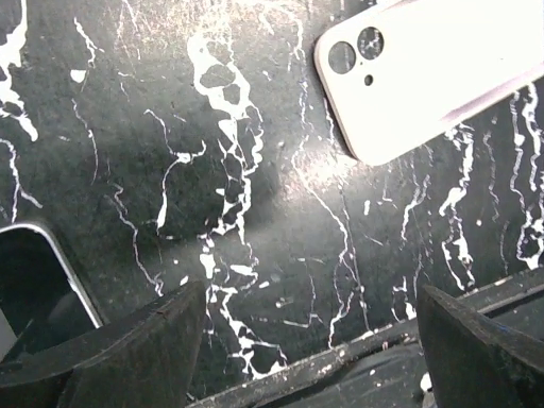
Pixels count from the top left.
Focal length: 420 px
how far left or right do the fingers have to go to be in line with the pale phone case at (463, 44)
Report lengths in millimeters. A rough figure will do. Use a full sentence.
The lateral shift required before the jaws line up with the pale phone case is 87 mm right.
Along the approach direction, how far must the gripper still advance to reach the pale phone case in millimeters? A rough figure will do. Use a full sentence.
Ignoring sideways offset, the pale phone case is ahead of the fingertips along the gripper's pointing direction by 159 mm.
